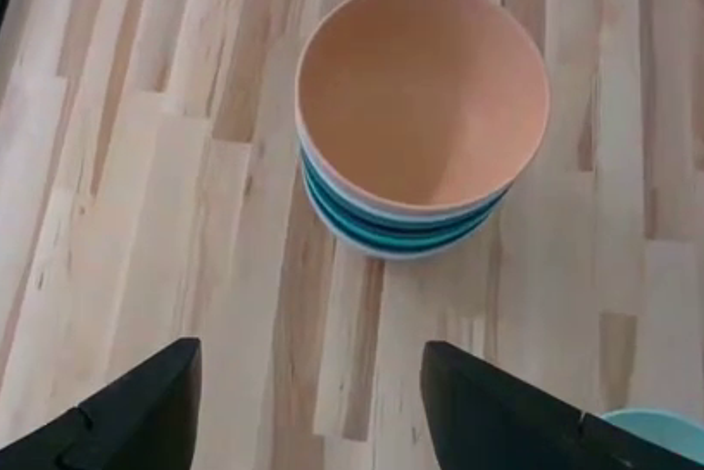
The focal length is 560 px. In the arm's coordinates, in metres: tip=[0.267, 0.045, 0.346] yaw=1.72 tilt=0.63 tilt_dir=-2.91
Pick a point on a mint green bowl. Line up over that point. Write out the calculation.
Mint green bowl: at (672, 431)
Where the gripper would land: (312, 418)
Error right in the picture ≈ 0.241 m
Error up in the picture ≈ -0.012 m
Picture right, in the arm's axes = (cos(yaw), sin(yaw)) = (cos(1.72), sin(1.72)) = (-0.149, 0.989)
Picture up, in the arm's axes = (-sin(yaw), cos(yaw)) = (-0.989, -0.149)
Move = error right * picture right + error up * picture up = 0.241 * (-0.149, 0.989) + (-0.012) * (-0.989, -0.149) = (-0.024, 0.240) m
New position = tip + move = (0.267, 0.045) + (-0.024, 0.240) = (0.243, 0.285) m
Distance to move = sqrt((-0.024)^2 + 0.240^2) = 0.241 m
Lined up to begin with (within 0.02 m)? 0.241 >= 0.02, so no
